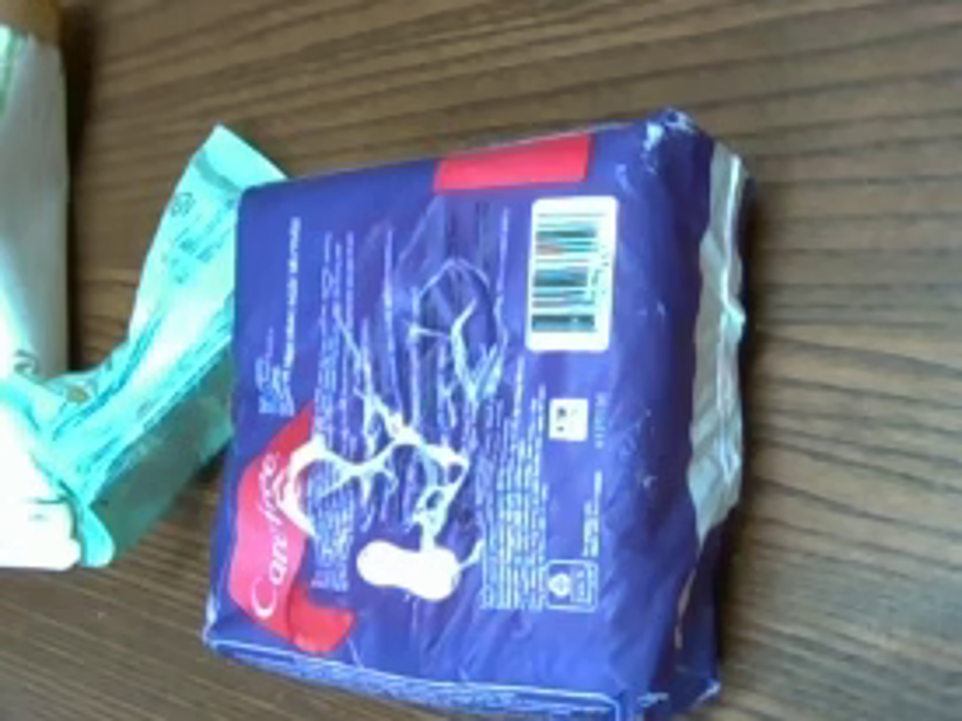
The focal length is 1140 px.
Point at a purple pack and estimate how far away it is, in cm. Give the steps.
Position in the image: (481, 481)
Edge pixels: (460, 708), (505, 149)
Size in the image = sqrt((505 - 460)^2 + (708 - 149)^2) = 561 px
Actual size: about 12.2 cm
Depth = focal length * actual size / size in the image = 1140 * 12.2 / 561 = 24.8 cm
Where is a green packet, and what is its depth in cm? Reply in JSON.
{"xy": [124, 425], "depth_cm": 33.2}
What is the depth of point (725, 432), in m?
0.259
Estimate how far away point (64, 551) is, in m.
0.346
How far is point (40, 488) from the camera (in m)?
0.345
